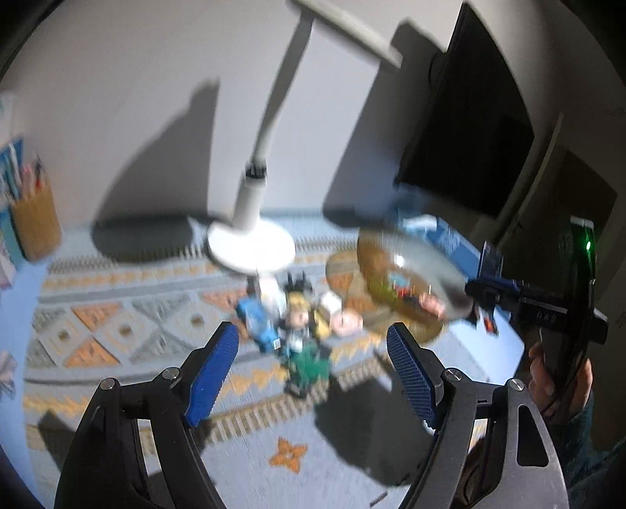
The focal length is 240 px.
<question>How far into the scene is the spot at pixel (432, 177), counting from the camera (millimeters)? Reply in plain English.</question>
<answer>The distance between the lens and the spot at pixel (432, 177) is 516 mm.</answer>
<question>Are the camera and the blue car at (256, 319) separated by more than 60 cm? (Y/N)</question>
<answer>N</answer>
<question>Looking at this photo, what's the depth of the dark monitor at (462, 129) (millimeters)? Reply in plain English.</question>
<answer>The dark monitor at (462, 129) appears at a camera distance of 447 mm.</answer>
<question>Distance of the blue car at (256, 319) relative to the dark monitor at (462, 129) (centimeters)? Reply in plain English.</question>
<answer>A string stretched from the dark monitor at (462, 129) to the blue car at (256, 319) would measure 62.3 cm.</answer>
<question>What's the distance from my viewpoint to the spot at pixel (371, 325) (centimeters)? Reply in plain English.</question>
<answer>From where the picture was taken, the spot at pixel (371, 325) is about 36.8 cm away.</answer>
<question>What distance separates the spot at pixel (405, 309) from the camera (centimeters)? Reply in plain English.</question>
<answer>Seen from the camera, the spot at pixel (405, 309) lies at a depth of 33.5 cm.</answer>
